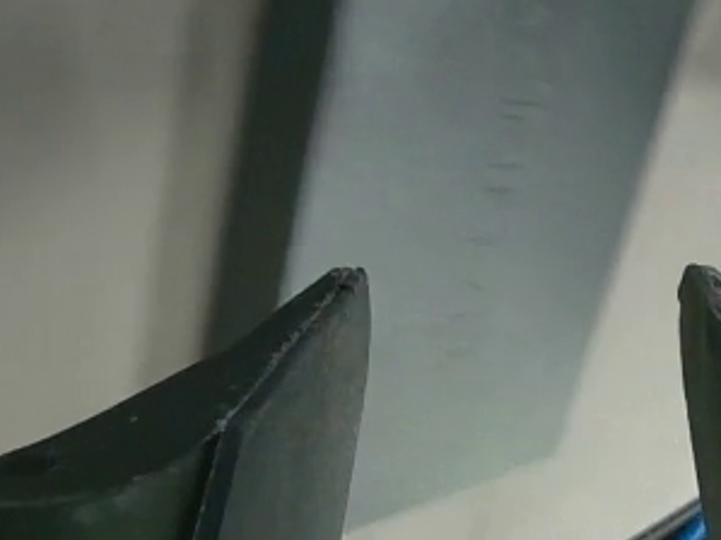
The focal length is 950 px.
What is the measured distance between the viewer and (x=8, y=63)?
0.16 metres

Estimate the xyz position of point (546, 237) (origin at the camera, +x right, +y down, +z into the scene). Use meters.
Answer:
(0.043, -0.008, 0.217)

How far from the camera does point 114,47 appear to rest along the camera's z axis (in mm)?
165

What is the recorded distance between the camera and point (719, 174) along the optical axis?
11.51 inches

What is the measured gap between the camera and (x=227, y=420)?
0.09m

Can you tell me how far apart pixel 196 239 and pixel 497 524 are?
6.69 inches

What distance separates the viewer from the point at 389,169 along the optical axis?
0.18m

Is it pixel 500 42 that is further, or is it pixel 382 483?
pixel 382 483

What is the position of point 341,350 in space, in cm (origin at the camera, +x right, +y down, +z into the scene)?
(-0.2, 1.1, 13.2)

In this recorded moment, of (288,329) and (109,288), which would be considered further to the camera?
(109,288)

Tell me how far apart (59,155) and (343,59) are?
0.168 ft

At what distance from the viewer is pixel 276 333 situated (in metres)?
0.12

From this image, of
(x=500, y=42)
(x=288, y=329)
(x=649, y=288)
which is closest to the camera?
(x=288, y=329)

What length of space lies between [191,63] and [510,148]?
0.217 ft

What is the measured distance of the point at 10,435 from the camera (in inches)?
7.60

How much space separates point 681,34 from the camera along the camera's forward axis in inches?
8.24

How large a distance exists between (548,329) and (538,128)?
60mm

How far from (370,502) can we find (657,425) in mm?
163

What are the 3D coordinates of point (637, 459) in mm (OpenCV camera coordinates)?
(105, 72, 353)

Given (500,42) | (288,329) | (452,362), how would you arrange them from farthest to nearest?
(452,362) > (500,42) > (288,329)

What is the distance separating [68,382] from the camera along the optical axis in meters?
0.19
